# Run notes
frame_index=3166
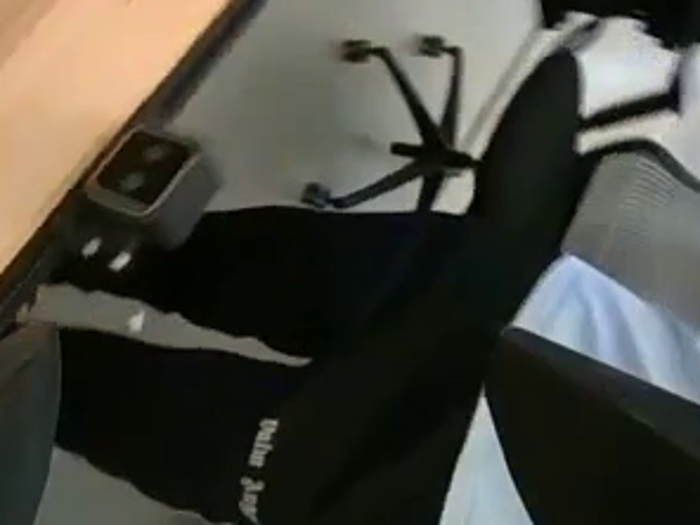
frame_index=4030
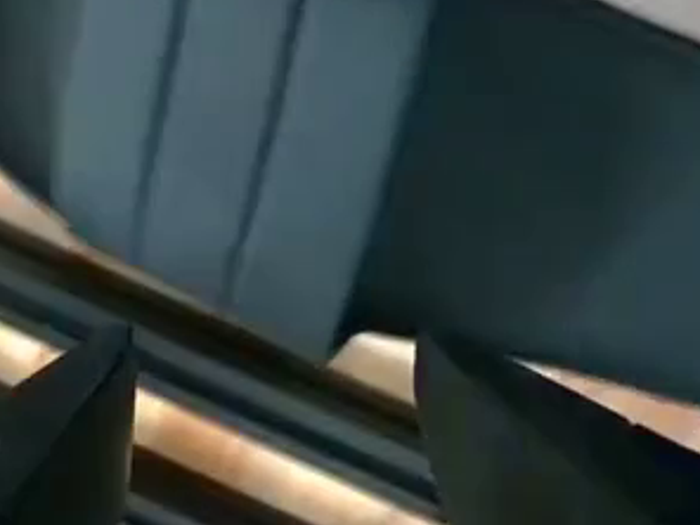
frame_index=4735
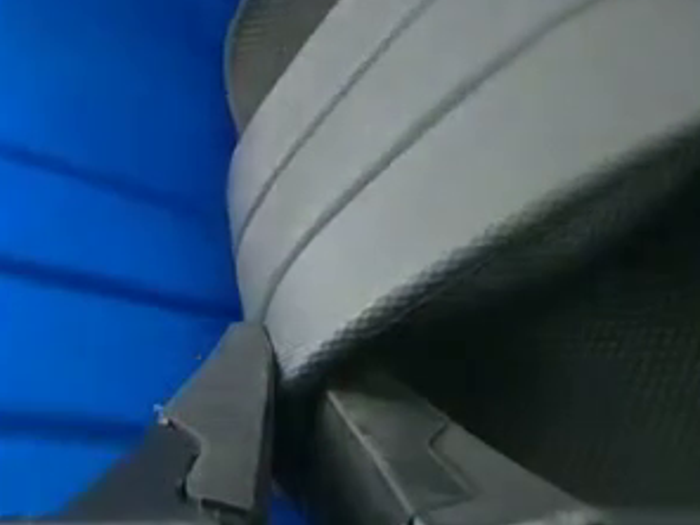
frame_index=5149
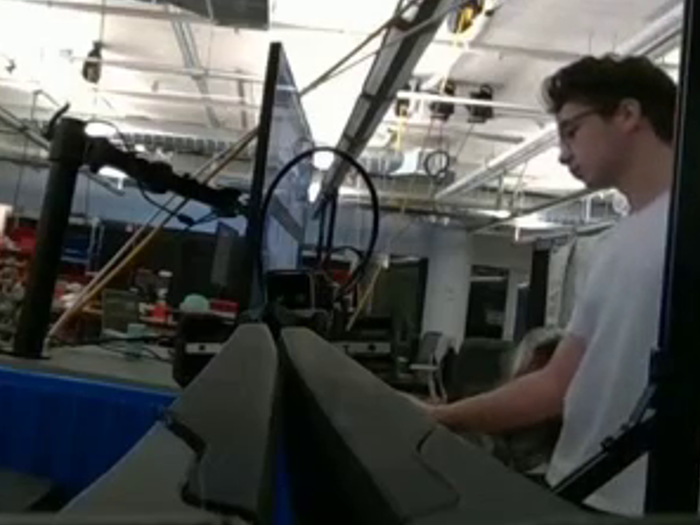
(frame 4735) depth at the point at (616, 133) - 88mm
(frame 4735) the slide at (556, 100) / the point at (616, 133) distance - 8mm
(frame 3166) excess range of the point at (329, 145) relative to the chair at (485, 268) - 1255mm
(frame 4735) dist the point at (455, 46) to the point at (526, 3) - 10mm
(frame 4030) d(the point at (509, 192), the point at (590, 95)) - 28mm
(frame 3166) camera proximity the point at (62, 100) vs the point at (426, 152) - The point at (62, 100)
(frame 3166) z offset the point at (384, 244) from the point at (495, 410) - 569mm
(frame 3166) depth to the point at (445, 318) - 613mm
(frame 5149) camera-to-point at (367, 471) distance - 69mm
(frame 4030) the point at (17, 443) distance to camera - 66mm
